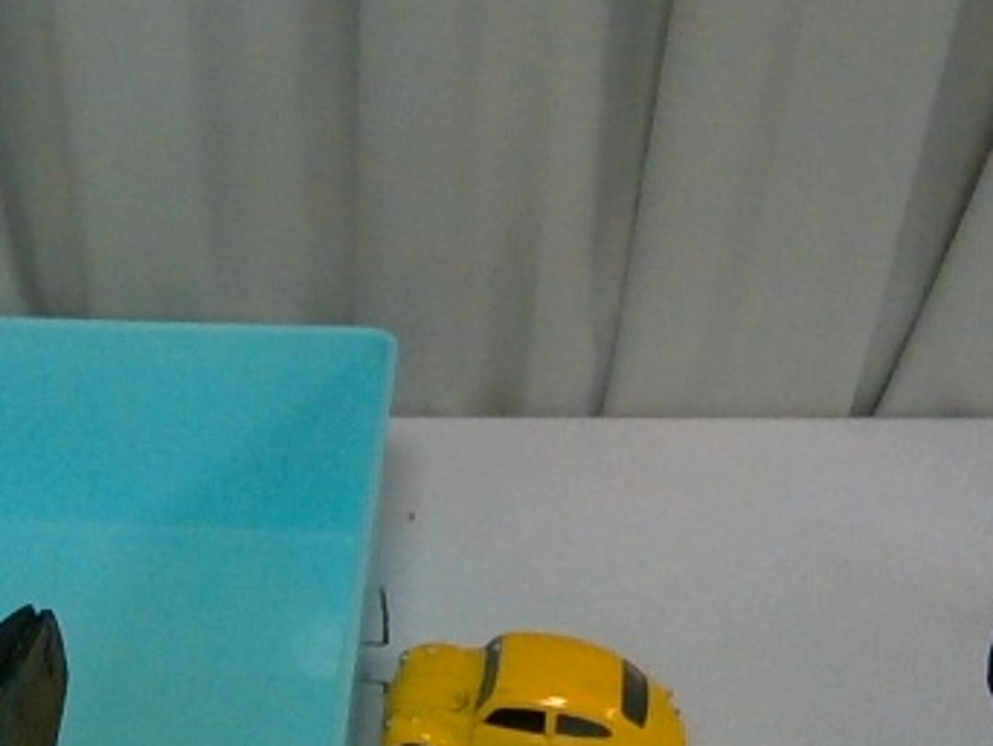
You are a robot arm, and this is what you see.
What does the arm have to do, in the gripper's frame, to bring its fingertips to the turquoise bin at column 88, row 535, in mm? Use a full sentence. In the end effector's own frame, reaching the turquoise bin at column 88, row 535 takes a move of 148 millimeters left, 248 millimeters down and 330 millimeters forward.
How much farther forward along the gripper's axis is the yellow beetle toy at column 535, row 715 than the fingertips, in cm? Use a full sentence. Along where the gripper points, the separation between its tips and the yellow beetle toy at column 535, row 715 is 20.2 centimeters.
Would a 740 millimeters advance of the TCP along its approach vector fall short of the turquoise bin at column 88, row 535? no
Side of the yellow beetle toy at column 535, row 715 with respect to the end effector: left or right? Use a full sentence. In the photo, the yellow beetle toy at column 535, row 715 is found to the right of the gripper.
